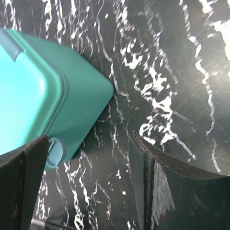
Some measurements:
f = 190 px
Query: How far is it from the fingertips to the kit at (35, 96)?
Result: I estimate 10.3 cm.
